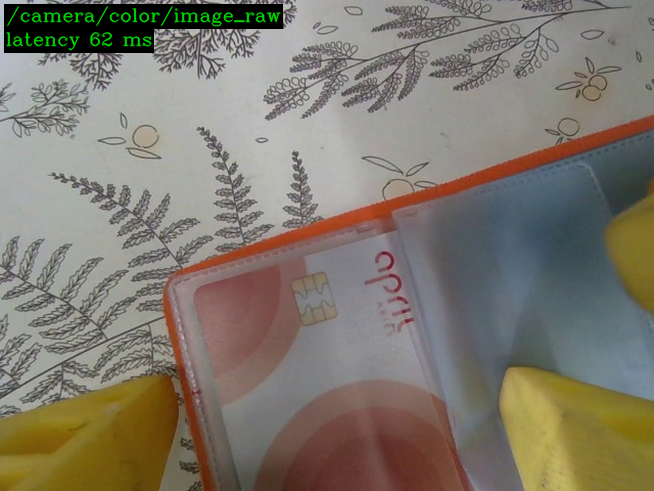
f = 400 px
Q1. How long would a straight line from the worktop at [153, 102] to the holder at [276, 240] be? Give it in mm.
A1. 56 mm.

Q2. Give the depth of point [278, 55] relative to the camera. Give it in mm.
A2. 117 mm.

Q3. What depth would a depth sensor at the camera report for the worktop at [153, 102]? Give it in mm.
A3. 115 mm.

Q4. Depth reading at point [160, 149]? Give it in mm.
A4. 113 mm.

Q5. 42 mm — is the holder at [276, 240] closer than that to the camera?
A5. No.

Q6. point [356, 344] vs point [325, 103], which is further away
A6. Point [325, 103].

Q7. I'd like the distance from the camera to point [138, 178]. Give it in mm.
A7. 111 mm.

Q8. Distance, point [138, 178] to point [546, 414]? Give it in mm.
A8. 114 mm.

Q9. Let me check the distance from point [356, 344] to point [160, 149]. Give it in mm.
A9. 77 mm.

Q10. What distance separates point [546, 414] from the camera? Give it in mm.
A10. 75 mm.

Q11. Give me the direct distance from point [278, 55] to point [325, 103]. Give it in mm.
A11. 21 mm.

